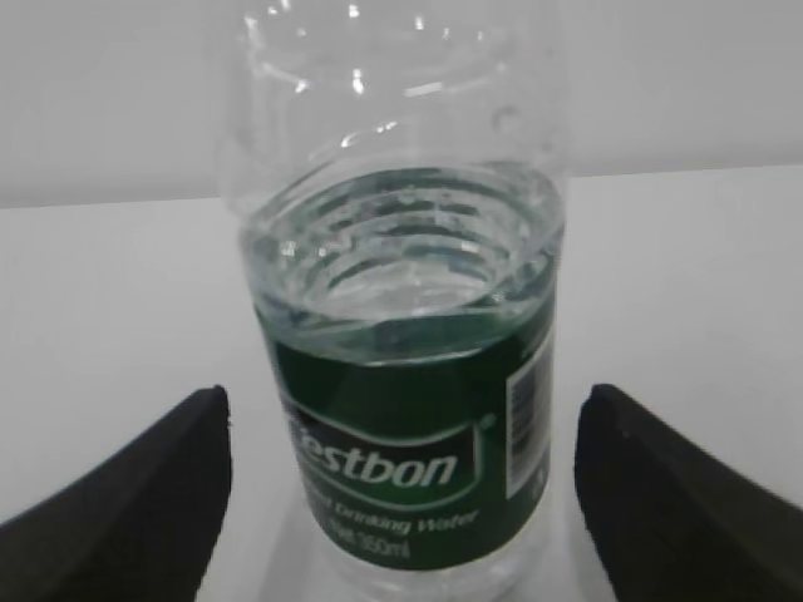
* **the bottle approach depth from the fingertips:** 0.25 m
